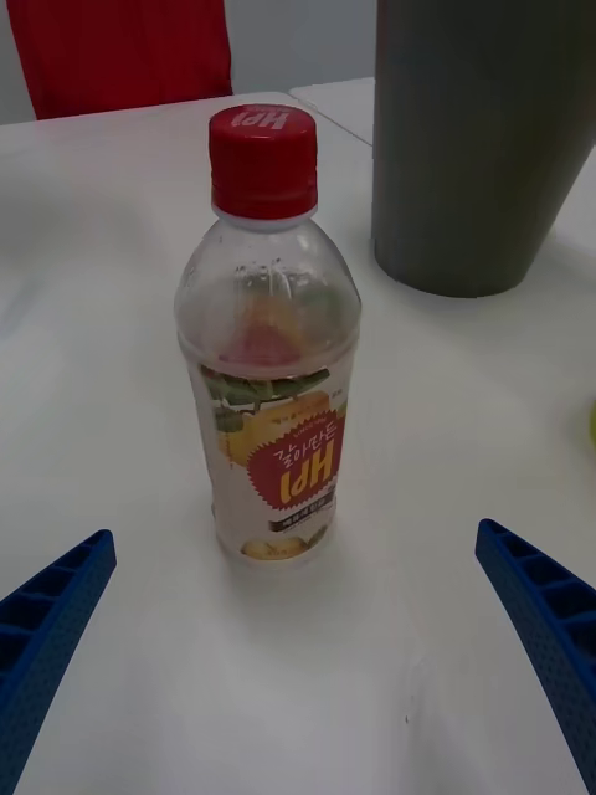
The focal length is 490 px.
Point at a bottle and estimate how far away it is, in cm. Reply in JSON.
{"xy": [267, 324], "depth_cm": 14.9}
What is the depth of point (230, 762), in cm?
19.9
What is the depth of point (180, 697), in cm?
21.5
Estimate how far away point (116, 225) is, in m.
0.525
